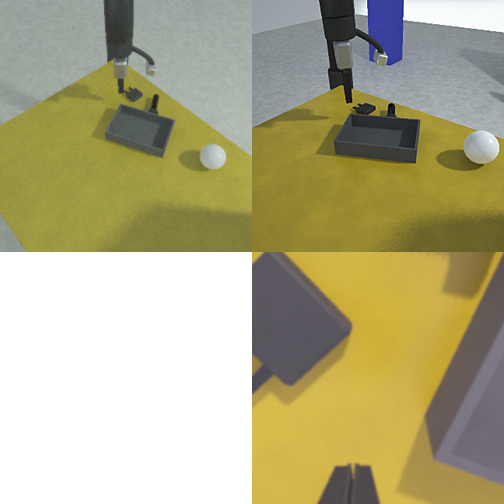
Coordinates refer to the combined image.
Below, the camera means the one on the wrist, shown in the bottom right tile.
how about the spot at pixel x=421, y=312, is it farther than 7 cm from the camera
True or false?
True
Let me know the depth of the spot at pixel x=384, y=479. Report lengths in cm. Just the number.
18.3
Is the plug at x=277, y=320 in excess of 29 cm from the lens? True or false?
False
